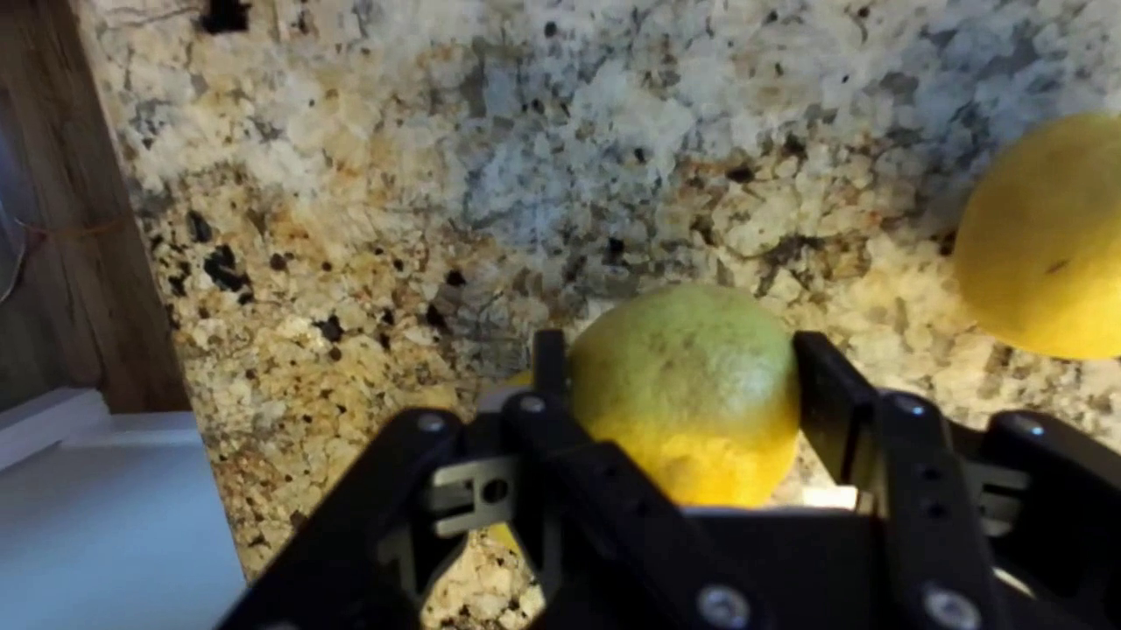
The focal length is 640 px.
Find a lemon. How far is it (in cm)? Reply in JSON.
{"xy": [1037, 250], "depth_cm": 14.8}
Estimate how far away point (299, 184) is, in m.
0.240
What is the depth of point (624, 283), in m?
0.223
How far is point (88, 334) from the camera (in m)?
1.509
